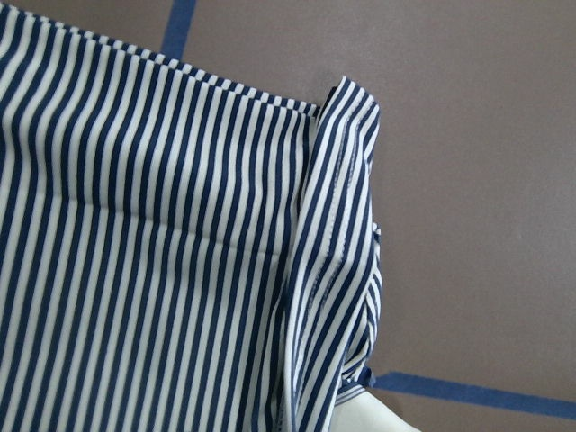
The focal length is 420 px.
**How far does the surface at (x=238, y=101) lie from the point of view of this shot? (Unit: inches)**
Estimated at 7.6 in.

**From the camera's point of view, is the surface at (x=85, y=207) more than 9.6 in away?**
Nope.

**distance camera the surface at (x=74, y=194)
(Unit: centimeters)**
The depth is 17.1 cm.

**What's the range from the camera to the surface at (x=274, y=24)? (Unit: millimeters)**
I'd estimate 204 mm.

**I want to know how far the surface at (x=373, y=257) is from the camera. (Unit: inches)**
Looks like 7.3 in.

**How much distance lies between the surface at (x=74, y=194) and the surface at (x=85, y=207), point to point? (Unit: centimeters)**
Just about 0.7 cm.

